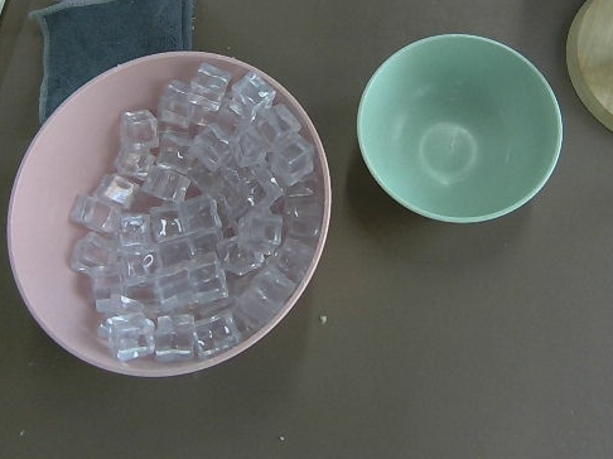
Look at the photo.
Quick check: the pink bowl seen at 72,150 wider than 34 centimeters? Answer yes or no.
no
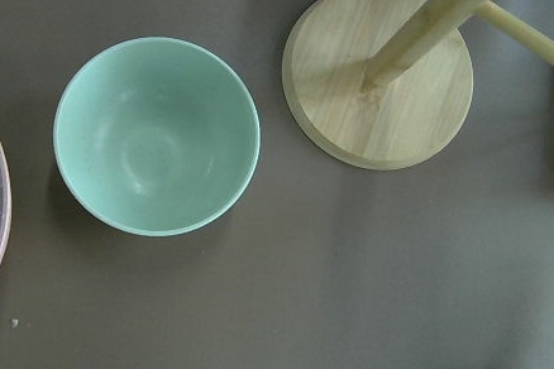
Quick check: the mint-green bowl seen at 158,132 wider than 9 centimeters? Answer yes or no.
yes
